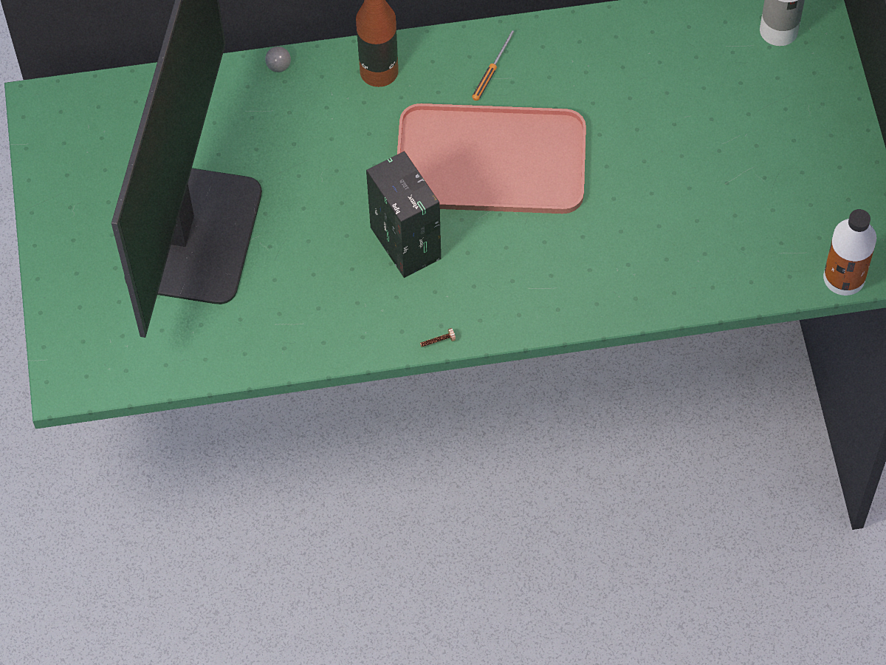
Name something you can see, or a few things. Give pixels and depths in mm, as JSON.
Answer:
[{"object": "box", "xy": [404, 213], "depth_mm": 3535}, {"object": "bolt", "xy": [440, 338], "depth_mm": 3612}]

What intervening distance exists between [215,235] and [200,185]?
9.2 cm

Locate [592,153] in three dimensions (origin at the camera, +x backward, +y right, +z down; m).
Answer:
(-3.772, 0.227, -0.272)

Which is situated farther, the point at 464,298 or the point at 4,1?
the point at 4,1

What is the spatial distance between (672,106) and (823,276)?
0.366 meters

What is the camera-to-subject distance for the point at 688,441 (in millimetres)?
4473

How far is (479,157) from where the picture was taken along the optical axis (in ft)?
12.362

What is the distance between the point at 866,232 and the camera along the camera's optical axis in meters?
3.530

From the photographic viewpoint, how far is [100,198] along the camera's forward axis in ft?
12.288

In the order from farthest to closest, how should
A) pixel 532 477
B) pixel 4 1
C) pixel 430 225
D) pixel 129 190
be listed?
pixel 532 477, pixel 4 1, pixel 430 225, pixel 129 190

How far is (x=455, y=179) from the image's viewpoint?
3.750 metres

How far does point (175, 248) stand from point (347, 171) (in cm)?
28.9

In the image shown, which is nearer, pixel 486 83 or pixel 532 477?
pixel 486 83

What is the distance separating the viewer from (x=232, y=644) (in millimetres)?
4301

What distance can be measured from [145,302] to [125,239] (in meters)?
0.199

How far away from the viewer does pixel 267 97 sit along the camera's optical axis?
150.68 inches

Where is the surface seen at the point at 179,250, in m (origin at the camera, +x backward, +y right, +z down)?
(-3.690, -0.392, -0.122)

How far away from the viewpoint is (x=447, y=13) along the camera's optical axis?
14.115 feet
